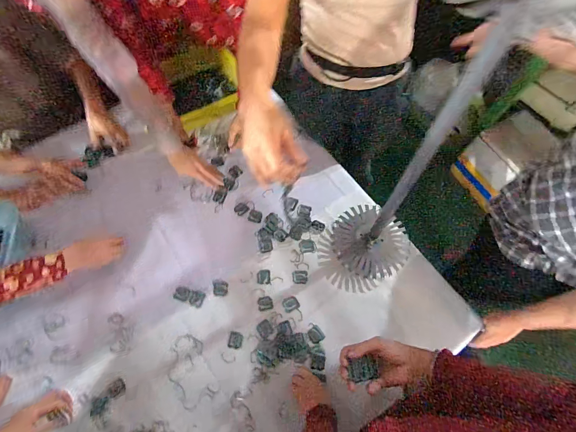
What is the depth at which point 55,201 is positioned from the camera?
2.831 feet

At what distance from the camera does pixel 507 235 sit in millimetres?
749

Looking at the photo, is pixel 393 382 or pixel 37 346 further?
pixel 37 346

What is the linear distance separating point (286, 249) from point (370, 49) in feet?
1.746

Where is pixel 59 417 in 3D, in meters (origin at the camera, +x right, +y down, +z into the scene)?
(-0.500, 0.441, 0.680)

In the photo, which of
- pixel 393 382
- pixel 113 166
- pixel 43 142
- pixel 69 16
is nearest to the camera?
pixel 393 382

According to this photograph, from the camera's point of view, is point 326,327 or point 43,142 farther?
point 43,142

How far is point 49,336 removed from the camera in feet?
2.647

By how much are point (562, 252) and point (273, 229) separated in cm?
64.9

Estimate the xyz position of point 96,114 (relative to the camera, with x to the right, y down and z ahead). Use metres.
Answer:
(-0.564, -0.300, 0.916)

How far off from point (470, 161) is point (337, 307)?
1181 mm

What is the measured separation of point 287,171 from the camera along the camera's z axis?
434 millimetres

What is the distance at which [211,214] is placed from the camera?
0.908 m

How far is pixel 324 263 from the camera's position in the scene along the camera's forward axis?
2.812ft

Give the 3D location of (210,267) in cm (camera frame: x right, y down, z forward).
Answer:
(-21.2, 13.9, 84.6)

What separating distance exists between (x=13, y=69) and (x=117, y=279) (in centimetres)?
80.6

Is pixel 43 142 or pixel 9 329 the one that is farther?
pixel 43 142

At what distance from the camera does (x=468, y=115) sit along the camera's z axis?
1.534 meters

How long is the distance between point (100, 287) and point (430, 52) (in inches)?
40.78

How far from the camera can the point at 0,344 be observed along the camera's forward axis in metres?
0.774

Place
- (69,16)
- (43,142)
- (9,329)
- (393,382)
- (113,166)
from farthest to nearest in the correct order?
(43,142) > (113,166) > (9,329) > (69,16) > (393,382)

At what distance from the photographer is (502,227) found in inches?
29.83

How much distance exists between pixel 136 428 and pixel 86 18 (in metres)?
0.931
